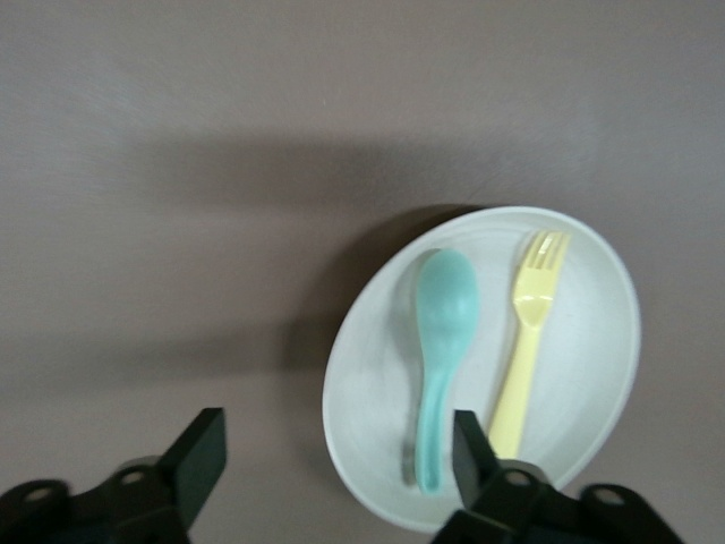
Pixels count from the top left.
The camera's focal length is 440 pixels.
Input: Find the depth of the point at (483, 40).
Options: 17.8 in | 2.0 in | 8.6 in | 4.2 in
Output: 8.6 in
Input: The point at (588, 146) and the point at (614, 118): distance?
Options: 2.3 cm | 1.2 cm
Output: 2.3 cm
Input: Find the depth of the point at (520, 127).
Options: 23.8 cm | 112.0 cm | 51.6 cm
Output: 23.8 cm
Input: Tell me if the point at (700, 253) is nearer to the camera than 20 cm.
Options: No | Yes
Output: No
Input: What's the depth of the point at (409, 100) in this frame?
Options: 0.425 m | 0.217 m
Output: 0.217 m
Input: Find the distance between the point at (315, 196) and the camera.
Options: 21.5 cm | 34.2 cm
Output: 21.5 cm
